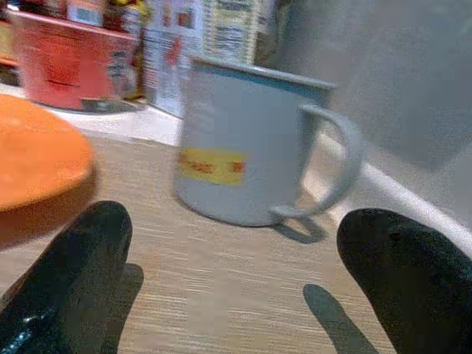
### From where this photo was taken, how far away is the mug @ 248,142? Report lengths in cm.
15.9 cm.

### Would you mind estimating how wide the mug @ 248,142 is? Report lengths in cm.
8.8 cm.

